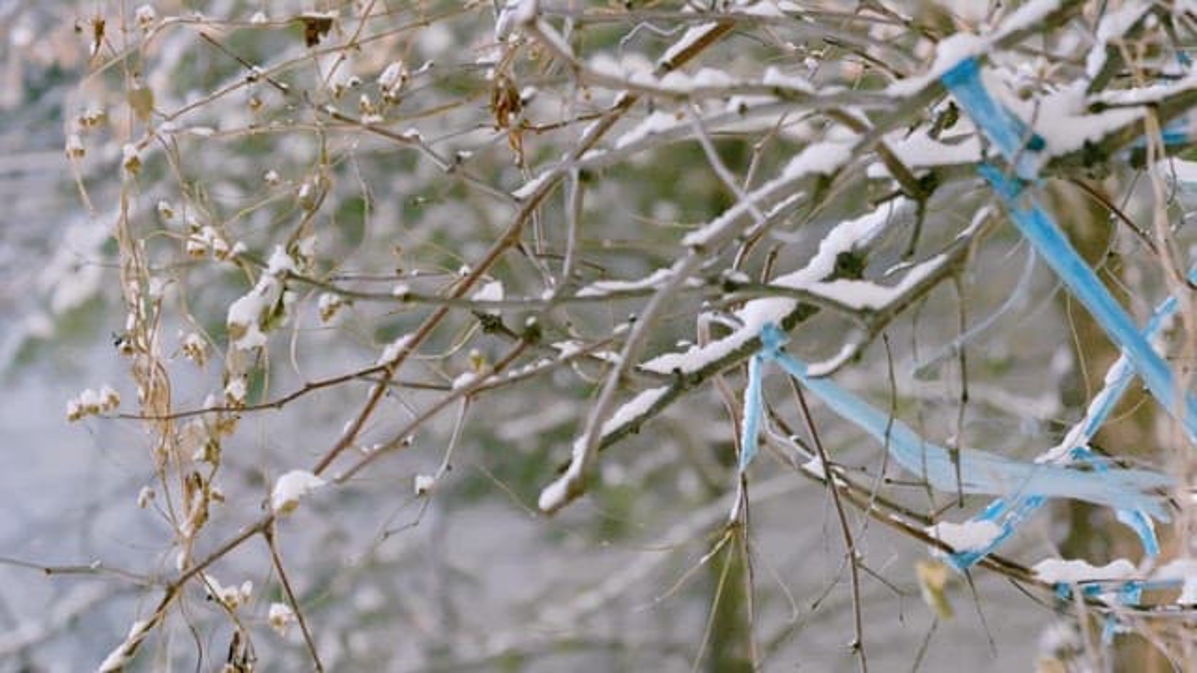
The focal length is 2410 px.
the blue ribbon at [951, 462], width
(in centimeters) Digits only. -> 2
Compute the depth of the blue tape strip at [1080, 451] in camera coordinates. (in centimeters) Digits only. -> 167
